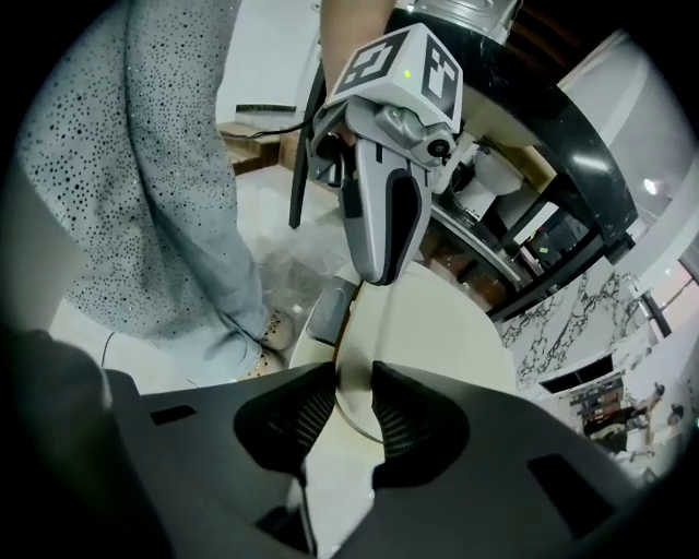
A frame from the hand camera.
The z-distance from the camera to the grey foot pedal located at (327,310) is 14 cm.
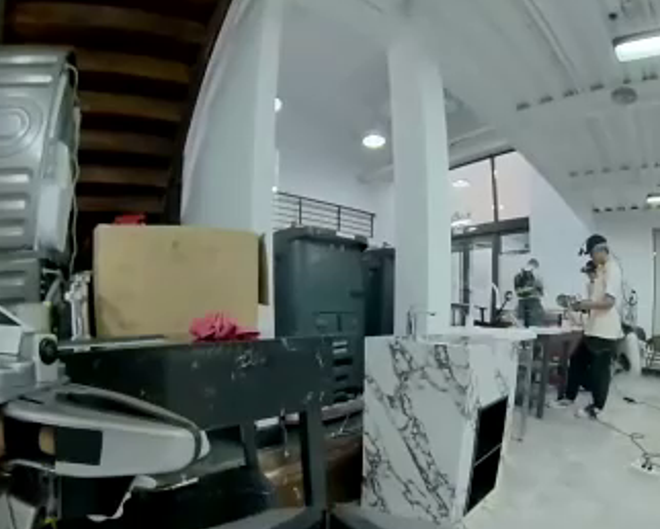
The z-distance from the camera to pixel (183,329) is 95 cm.
